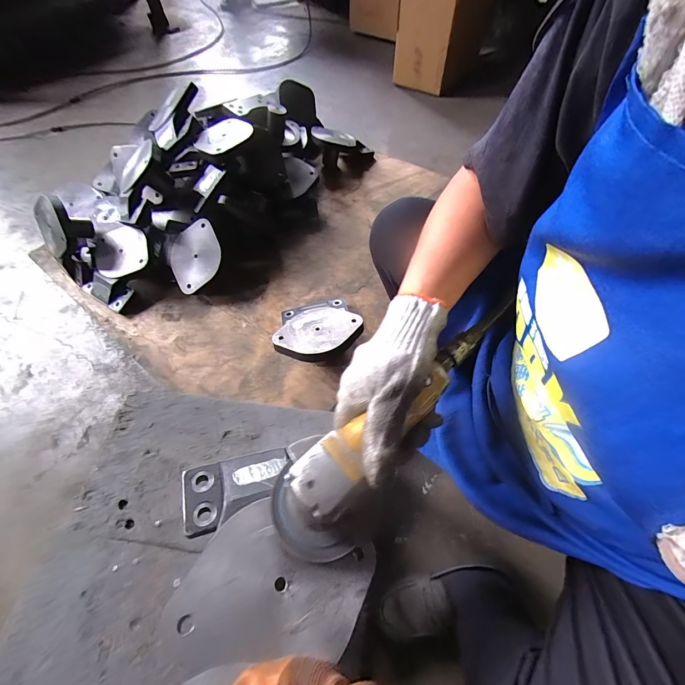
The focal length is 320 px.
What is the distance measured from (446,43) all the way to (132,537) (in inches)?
84.50

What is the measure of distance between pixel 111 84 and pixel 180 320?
6.418 feet

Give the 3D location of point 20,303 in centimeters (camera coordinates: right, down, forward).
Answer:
(-98.7, -11.8, 96.7)

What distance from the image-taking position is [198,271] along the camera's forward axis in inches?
28.49

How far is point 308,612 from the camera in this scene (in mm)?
251

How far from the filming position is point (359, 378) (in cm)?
25.9

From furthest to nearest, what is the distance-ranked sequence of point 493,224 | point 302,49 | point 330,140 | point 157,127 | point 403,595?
point 302,49, point 330,140, point 157,127, point 403,595, point 493,224

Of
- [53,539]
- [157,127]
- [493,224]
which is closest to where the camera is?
[493,224]

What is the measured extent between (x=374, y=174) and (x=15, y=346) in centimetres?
116.5

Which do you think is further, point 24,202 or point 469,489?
point 24,202

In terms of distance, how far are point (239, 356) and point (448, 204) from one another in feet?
1.673

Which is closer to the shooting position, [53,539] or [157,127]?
[53,539]

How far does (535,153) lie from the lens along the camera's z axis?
0.242 m

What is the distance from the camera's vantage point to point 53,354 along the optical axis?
2.837ft

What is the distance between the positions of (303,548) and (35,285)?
1.251 m

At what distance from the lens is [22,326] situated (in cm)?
92.5

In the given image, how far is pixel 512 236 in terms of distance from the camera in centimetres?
31.0

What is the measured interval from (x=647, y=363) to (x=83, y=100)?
2.591m

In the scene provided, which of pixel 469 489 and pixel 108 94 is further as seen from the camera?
pixel 108 94

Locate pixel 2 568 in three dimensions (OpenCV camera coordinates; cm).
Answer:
(-65.2, 43.4, 60.5)

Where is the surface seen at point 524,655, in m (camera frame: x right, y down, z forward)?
(0.153, 0.264, 0.265)

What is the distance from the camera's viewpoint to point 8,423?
762 mm

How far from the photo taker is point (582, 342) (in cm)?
18.4
